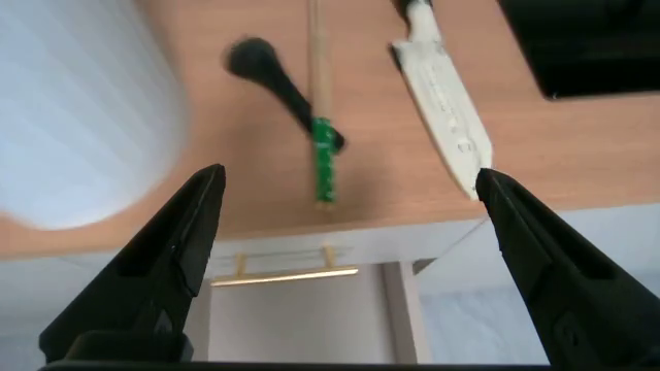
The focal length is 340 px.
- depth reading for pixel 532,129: 29.4 centimeters
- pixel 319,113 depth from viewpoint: 28.6 centimeters
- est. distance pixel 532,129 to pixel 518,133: 1.5 centimeters
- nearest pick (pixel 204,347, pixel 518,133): Pixel 518,133
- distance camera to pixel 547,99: 31.1 centimeters
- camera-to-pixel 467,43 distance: 34.2 centimeters
